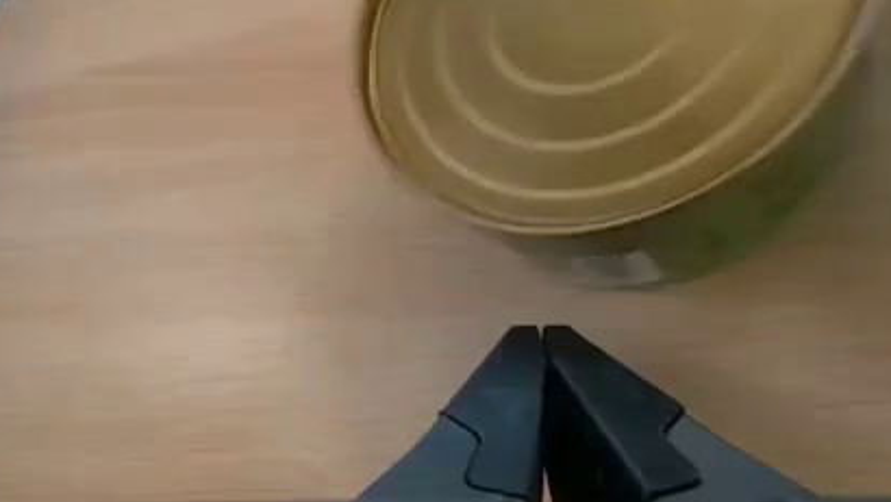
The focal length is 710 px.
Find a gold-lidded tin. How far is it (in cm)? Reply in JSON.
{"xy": [620, 11], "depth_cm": 10.8}
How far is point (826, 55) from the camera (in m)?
0.092
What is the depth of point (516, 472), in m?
0.062
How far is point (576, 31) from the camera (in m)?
0.110
